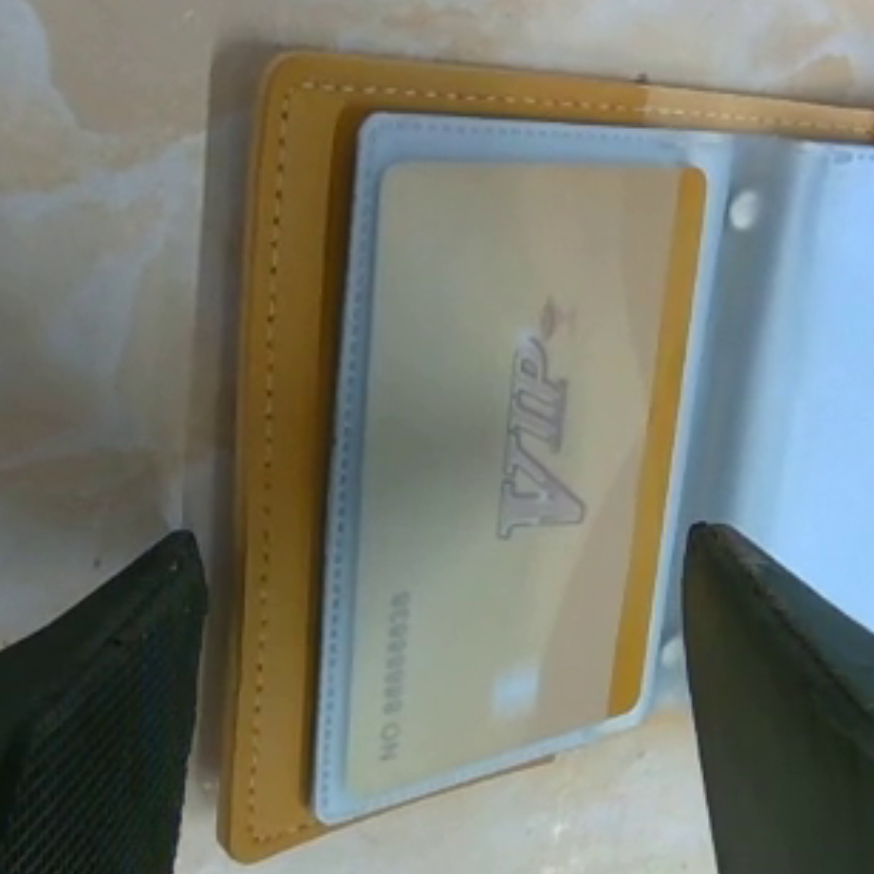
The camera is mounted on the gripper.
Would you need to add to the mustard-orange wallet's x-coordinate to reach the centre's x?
No
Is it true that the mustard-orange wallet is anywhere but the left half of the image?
Yes
